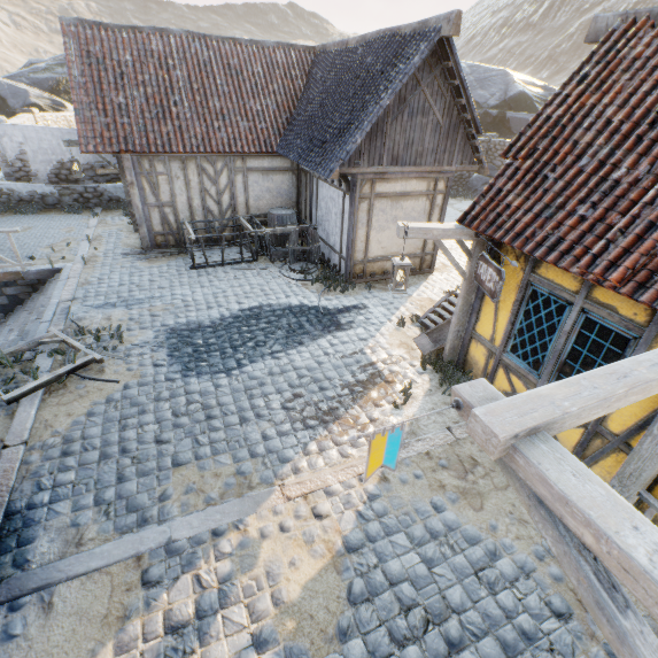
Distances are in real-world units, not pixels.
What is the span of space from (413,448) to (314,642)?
282 centimetres

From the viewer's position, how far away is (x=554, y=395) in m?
2.46

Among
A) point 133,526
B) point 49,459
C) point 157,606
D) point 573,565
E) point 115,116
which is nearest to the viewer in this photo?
point 573,565

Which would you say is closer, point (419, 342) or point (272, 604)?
point (272, 604)

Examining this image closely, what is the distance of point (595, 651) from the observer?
11.9 ft

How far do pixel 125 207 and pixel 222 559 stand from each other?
1554 cm

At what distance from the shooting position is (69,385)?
21.8 ft

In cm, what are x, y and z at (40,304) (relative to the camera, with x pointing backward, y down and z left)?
(-962, -62, 739)

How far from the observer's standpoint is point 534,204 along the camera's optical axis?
516 cm

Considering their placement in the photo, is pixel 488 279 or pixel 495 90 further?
pixel 495 90

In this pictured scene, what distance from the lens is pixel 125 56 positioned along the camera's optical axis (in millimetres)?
11021

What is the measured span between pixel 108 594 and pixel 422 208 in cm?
1018

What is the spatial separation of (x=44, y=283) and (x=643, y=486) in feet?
46.2

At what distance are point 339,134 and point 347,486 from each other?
790 cm

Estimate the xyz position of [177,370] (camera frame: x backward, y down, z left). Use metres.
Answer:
(-7.09, 0.79, 2.88)

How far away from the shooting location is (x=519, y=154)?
564 cm

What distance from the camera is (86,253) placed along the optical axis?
11.6m

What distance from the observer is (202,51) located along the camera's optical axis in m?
11.8

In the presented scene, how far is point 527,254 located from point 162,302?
8.12 meters

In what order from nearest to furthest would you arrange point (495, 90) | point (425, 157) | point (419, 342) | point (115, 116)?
point (419, 342) < point (425, 157) < point (115, 116) < point (495, 90)

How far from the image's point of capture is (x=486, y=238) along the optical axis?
5913 millimetres

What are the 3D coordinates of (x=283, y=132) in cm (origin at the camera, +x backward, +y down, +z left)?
(-1209, -644, 149)
